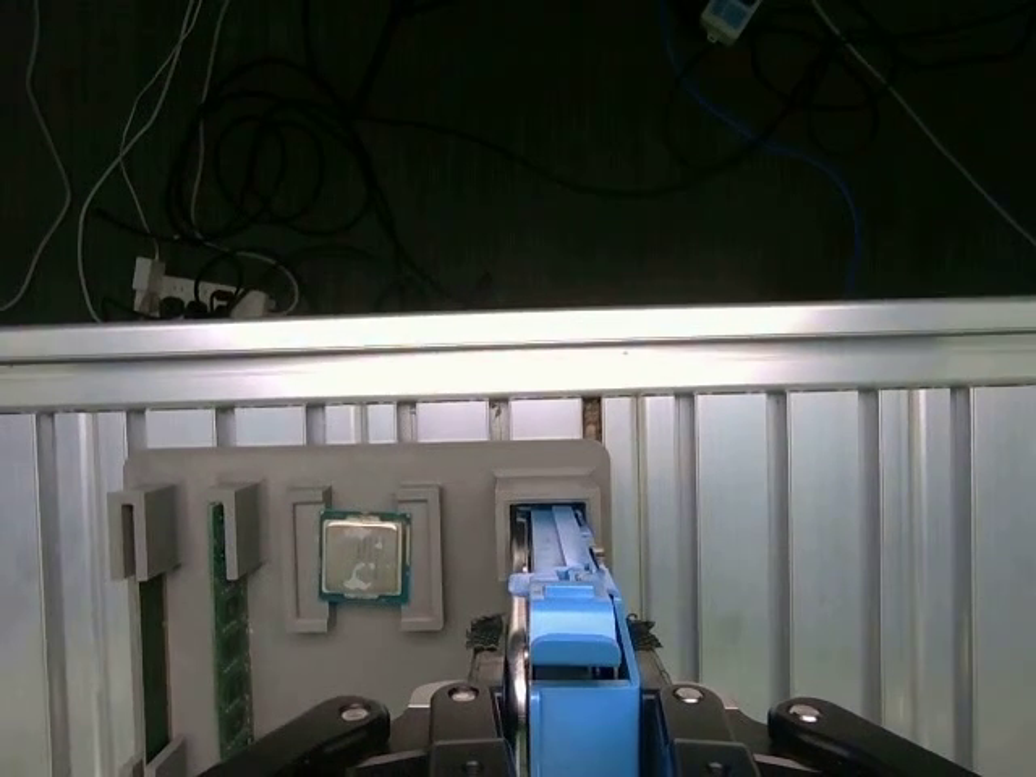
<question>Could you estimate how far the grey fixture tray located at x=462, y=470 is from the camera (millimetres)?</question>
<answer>Estimated at 267 mm.</answer>
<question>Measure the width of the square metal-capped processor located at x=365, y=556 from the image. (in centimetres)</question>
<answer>About 3.6 cm.</answer>
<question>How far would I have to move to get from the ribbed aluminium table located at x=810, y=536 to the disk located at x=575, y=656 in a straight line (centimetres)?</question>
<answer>approx 19.1 cm</answer>
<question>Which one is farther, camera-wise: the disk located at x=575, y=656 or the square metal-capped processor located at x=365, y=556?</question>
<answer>The square metal-capped processor is farther.</answer>
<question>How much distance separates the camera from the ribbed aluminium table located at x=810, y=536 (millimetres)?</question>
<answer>Maybe 274 mm.</answer>
